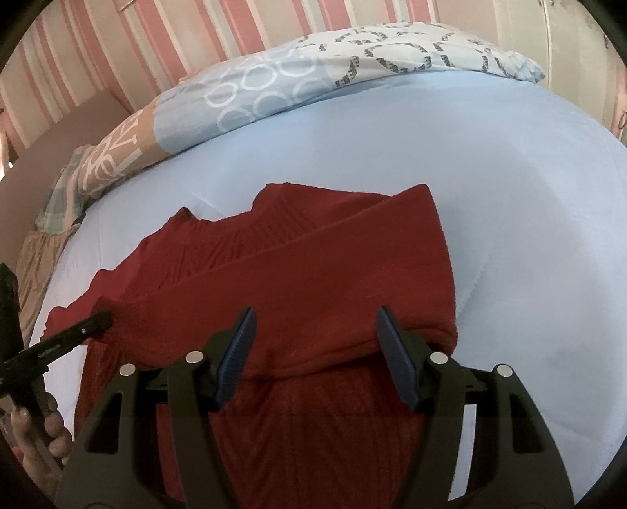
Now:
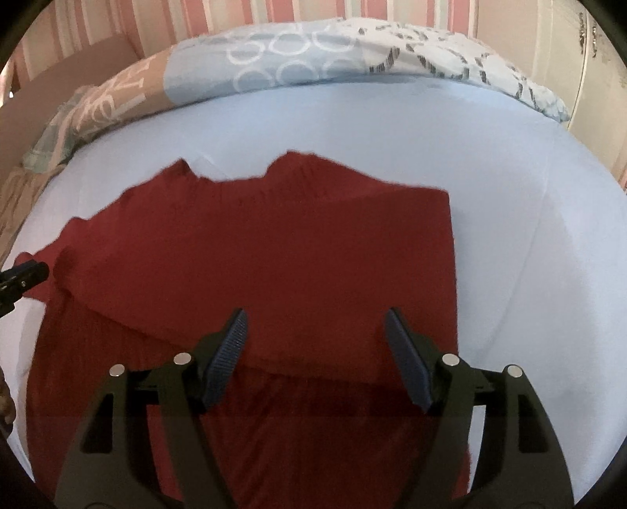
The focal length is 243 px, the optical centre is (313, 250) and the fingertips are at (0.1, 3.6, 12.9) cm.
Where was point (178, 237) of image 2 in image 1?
[190, 271]
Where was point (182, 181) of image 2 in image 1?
[187, 225]
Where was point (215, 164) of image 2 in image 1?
[212, 205]
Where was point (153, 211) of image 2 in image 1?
[168, 254]
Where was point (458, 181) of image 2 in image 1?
[438, 171]
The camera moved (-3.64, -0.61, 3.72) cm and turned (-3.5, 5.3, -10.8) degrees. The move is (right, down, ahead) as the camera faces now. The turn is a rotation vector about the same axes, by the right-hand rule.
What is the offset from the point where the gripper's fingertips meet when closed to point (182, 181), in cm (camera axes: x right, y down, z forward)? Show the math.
Match in image 1: (187, 225)
Lens distortion: too large to triangulate
Depth by eye ≈ 23.8 cm
Right of the camera ≈ -14.9 cm
Down from the camera ≈ -7.8 cm
Offset = (right, down, depth) − fingertips = (-14.9, -7.8, 23.8) − (0.1, 3.6, 12.9) = (-15.0, -11.4, 10.9) cm
Between the fingers? no
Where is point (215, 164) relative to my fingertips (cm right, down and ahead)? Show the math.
Match in image 1: (212, 205)
Lens distortion: too large to triangulate
Depth by eye ≈ 26.7 cm
Right of the camera ≈ -12.1 cm
Down from the camera ≈ -10.6 cm
Offset = (right, down, depth) − fingertips = (-12.1, -10.6, 26.7) − (0.1, 3.6, 12.9) = (-12.2, -14.2, 13.8) cm
Between the fingers? no
